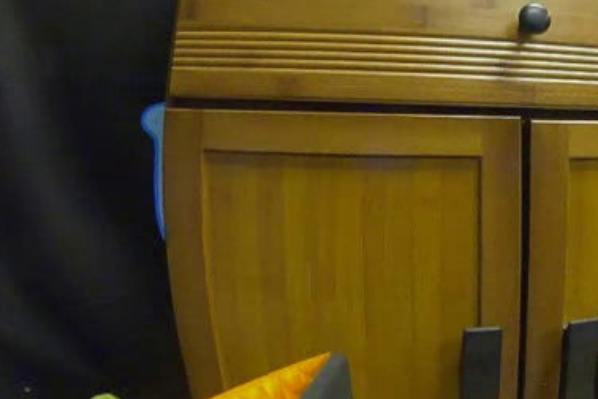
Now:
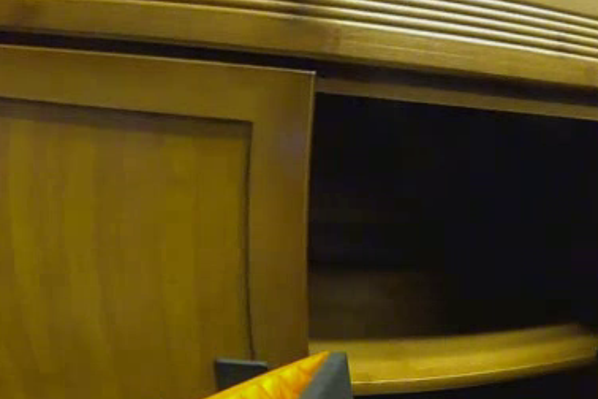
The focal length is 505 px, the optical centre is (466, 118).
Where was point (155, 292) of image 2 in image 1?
[409, 287]
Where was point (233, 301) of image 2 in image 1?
[468, 295]
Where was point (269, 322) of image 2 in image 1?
[494, 311]
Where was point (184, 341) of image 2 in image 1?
[428, 335]
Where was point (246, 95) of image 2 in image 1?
[474, 137]
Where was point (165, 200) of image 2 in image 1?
[419, 218]
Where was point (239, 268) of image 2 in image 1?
[474, 262]
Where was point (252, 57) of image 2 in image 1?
[475, 110]
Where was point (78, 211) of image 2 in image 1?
[346, 232]
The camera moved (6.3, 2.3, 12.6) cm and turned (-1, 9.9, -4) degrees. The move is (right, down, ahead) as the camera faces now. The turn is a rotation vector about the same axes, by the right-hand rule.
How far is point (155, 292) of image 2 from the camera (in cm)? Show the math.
Match in image 1: (409, 287)
Lens distortion: too large to triangulate
Depth ≈ 24.3 cm
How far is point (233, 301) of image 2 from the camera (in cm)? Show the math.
Match in image 1: (468, 295)
Lens distortion: too large to triangulate
Depth ≈ 26.3 cm
